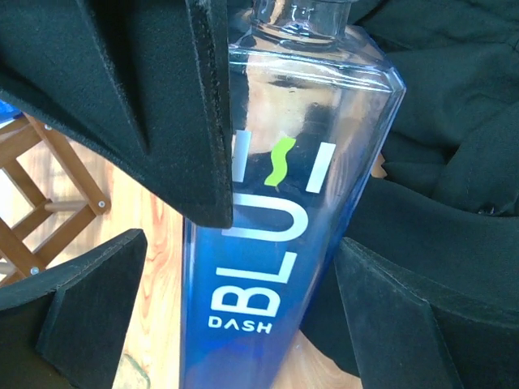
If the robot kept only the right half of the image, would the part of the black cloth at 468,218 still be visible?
Yes

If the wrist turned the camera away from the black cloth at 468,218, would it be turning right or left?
Left

